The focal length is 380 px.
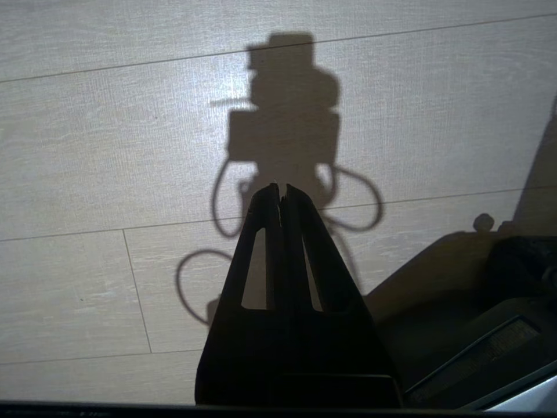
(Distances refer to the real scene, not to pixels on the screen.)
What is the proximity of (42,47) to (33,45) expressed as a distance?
11 mm

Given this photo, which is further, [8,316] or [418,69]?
[8,316]

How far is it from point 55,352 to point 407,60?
0.613m

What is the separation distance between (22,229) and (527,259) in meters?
0.619

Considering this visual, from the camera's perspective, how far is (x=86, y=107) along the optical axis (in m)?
0.429

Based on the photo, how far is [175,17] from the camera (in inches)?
16.10

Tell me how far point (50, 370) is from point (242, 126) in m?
0.462

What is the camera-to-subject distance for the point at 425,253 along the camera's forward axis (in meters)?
0.512

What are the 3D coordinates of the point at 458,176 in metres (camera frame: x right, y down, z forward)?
(0.220, -0.040, 0.484)

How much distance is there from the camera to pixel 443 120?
1.517ft

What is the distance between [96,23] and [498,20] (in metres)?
0.443

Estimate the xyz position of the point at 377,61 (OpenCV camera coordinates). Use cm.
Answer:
(11.0, -16.7, 43.8)

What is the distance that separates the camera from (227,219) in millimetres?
481

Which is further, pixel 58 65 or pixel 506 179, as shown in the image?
pixel 506 179

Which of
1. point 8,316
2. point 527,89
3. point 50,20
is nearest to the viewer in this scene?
point 50,20

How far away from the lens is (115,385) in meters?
0.546

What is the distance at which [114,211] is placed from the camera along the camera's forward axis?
0.468 metres

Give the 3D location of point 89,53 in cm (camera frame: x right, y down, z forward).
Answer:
(-21.6, -17.7, 41.3)

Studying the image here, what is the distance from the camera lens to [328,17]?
1.380ft

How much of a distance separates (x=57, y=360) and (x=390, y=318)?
19.13 inches

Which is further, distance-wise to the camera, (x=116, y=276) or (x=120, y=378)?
(x=120, y=378)

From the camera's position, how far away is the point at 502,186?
1.611ft

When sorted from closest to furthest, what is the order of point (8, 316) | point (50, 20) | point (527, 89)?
1. point (50, 20)
2. point (527, 89)
3. point (8, 316)
